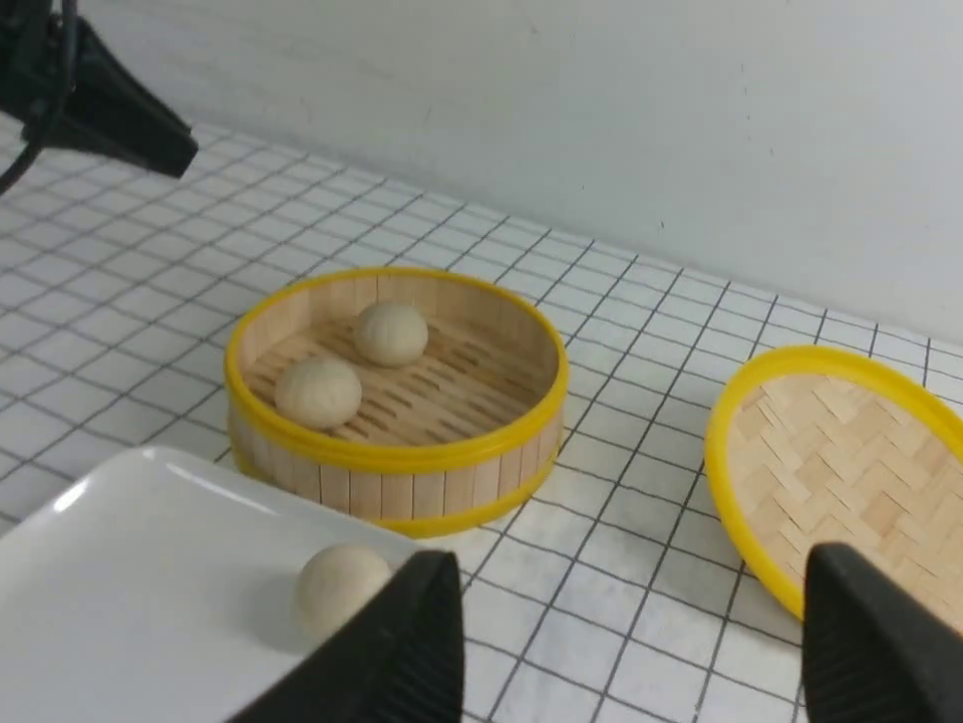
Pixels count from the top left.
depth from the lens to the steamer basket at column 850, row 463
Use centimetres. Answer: about 60.2 centimetres
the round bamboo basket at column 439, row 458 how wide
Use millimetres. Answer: about 220 millimetres
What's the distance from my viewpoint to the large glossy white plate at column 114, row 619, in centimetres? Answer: about 47.8 centimetres
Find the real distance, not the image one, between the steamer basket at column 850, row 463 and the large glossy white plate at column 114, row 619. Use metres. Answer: about 0.443 metres
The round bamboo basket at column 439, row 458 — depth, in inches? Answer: about 20.8 inches
